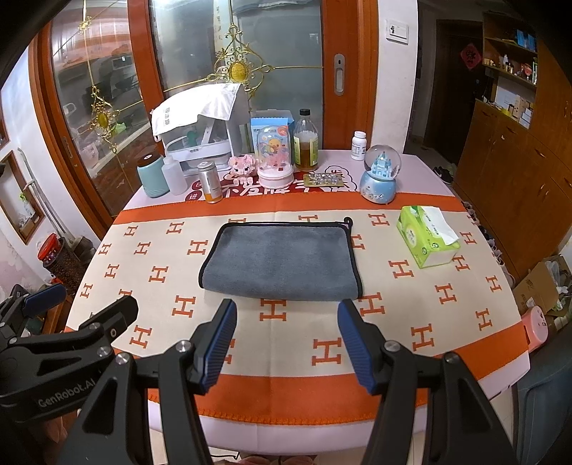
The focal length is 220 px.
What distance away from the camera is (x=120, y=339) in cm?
31.8

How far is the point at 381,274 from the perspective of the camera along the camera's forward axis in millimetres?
401

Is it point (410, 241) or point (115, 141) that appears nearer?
point (410, 241)

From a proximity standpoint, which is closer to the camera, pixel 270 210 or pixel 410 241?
pixel 410 241

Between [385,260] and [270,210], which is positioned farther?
[270,210]

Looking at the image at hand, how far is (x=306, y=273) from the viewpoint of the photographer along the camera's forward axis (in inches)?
15.70

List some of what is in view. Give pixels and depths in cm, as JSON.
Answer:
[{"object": "teal jar", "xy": [152, 176], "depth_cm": 58.1}, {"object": "metal can", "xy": [211, 182], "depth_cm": 54.0}, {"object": "snow globe", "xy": [379, 175], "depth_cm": 50.3}, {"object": "duck dome", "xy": [275, 157], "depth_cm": 57.7}, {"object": "green tissue pack", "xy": [427, 235], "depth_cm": 37.9}, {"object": "white box", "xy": [200, 129], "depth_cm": 58.9}]

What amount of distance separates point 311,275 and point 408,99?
2.524 feet

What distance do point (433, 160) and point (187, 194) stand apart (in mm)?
3098

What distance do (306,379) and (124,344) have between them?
35.5 cm

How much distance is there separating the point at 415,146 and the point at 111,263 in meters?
3.620

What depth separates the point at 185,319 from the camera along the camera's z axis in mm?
358

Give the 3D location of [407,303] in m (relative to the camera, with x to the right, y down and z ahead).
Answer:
(0.224, 0.107, 0.353)

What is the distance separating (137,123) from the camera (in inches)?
27.30

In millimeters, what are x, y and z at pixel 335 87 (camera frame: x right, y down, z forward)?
(173, -564, 618)

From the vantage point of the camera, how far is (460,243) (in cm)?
43.6

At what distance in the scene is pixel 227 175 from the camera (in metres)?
0.684

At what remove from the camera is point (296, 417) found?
0.244 metres
